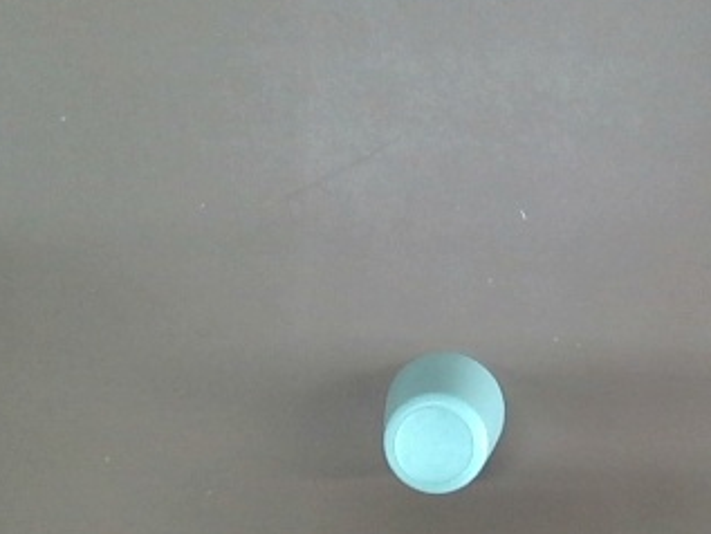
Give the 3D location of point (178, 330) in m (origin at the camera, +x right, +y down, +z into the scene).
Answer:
(-0.110, 0.041, 0.572)

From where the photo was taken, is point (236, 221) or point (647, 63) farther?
point (236, 221)

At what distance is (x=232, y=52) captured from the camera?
0.553 m

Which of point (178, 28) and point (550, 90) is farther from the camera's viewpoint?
point (178, 28)

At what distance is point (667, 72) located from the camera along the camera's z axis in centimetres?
51.0

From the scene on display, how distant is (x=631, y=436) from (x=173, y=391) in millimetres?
294

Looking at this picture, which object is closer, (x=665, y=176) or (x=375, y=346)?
(x=665, y=176)

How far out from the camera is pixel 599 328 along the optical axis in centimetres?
52.7

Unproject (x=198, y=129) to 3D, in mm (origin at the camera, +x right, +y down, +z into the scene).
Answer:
(-93, -83, 560)

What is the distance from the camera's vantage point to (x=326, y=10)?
54.2cm

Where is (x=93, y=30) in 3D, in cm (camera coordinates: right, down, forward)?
(-15.5, -14.2, 56.7)

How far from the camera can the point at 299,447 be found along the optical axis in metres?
0.565

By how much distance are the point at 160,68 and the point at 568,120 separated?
9.83 inches

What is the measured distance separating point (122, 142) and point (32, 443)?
203 mm

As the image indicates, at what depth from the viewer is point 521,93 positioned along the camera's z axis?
1.724 feet

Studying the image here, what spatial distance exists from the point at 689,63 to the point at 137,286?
368mm

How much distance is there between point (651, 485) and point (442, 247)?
0.203 meters

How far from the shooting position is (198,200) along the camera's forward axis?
564 mm

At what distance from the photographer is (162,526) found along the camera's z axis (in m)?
0.585

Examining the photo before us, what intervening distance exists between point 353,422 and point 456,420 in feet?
0.365

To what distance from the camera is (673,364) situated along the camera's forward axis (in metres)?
0.521
